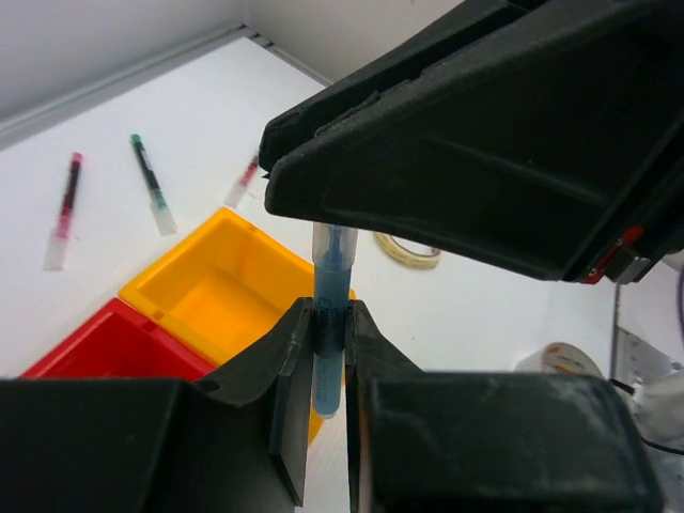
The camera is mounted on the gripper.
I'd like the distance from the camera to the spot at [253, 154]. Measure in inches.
20.8 in.
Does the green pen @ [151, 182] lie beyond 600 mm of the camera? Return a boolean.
False
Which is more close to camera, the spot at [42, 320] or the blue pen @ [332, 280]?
The blue pen @ [332, 280].
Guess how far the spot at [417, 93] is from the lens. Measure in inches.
3.1 in.
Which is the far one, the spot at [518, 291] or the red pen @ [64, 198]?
The spot at [518, 291].
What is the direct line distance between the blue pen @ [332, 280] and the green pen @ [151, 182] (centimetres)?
39.4 cm.
